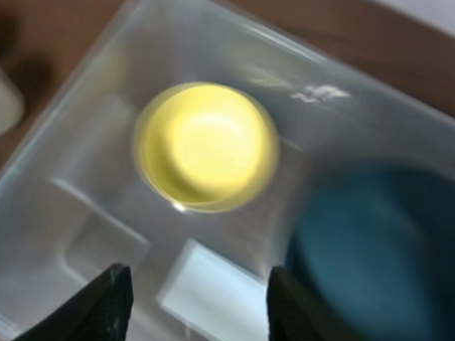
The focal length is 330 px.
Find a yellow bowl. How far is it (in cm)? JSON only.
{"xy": [205, 142], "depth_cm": 33.3}
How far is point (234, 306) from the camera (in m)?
0.328
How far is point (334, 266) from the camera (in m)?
0.255
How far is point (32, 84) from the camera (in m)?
0.413
